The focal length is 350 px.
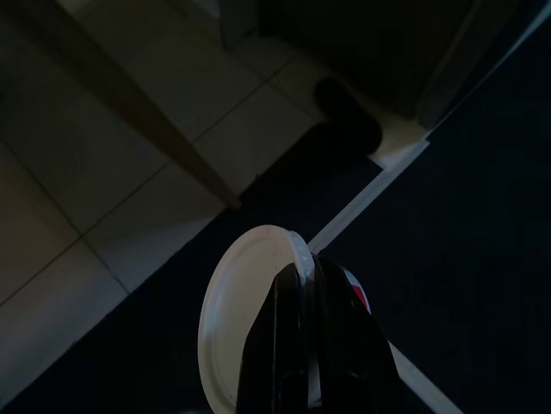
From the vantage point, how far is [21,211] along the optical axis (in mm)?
815

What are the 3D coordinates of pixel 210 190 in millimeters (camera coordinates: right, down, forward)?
(-129, -24, 671)

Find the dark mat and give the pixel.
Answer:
(465, 260)

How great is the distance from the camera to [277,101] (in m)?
0.87

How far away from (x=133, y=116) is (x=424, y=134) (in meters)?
0.64

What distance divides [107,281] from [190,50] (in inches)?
24.61

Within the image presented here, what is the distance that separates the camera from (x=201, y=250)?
0.74m

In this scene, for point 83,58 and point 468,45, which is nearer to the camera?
point 83,58

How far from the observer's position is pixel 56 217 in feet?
2.63

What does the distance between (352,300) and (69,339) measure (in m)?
0.80

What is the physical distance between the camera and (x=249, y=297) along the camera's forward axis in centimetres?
14.8

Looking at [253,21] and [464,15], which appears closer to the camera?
[464,15]

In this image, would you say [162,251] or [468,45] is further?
[162,251]

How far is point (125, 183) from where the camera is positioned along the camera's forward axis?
817mm

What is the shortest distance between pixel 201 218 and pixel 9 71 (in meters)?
0.72

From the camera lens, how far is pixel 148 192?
31.64 inches

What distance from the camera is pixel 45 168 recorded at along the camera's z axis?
0.85 meters

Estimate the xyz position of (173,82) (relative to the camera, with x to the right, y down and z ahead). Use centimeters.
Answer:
(-27.0, -31.3, 90.0)
